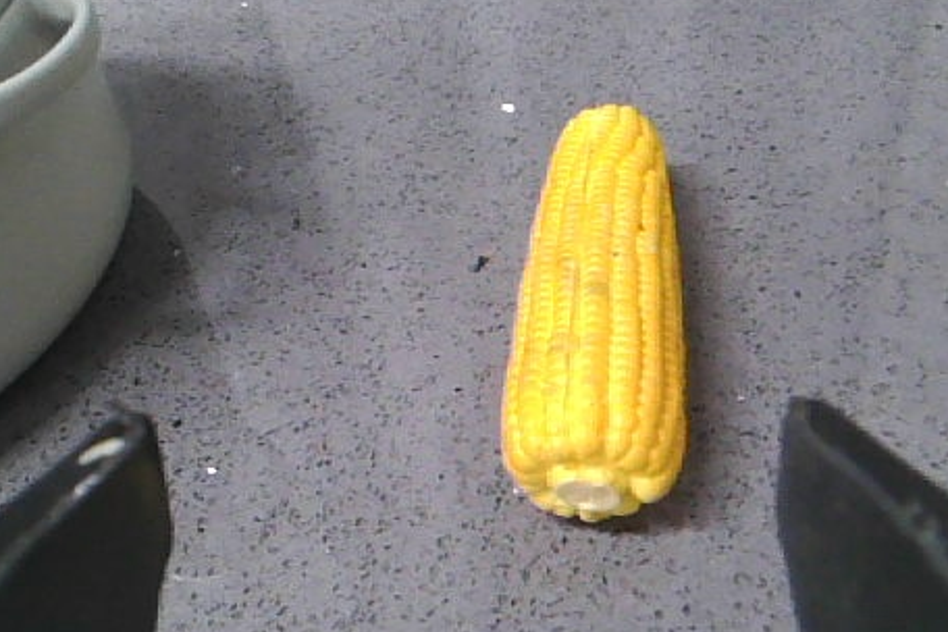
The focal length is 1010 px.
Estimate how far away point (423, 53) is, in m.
0.494
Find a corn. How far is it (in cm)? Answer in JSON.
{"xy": [593, 387], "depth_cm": 27.2}
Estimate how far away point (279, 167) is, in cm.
44.0
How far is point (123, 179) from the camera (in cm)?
37.9
